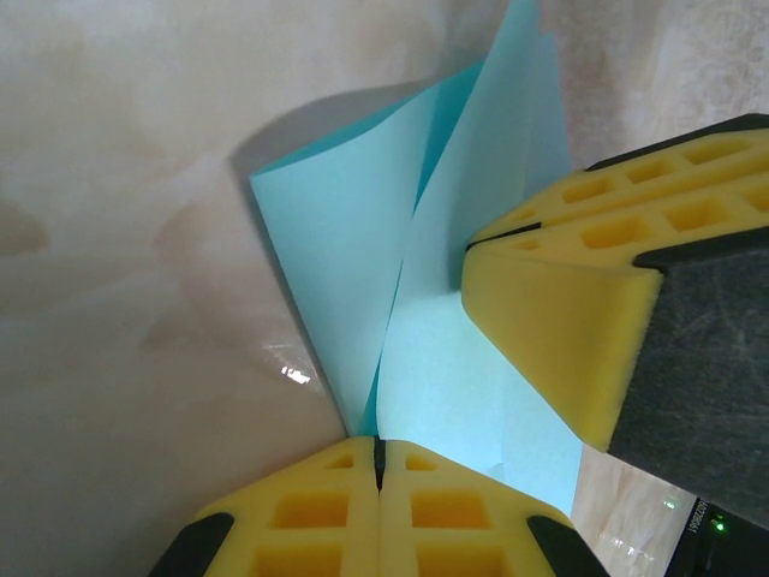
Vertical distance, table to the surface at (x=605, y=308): 3.8 centimeters
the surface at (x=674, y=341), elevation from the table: 4.7 centimeters
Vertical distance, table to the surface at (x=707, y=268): 5.0 centimeters
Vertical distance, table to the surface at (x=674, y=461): 4.8 centimeters
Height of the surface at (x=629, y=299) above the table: 4.2 centimeters
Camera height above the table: 6.5 centimeters
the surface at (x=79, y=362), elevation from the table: 0.0 centimeters
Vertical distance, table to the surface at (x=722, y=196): 4.7 centimeters
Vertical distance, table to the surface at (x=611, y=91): 0.0 centimeters
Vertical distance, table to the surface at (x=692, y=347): 4.9 centimeters
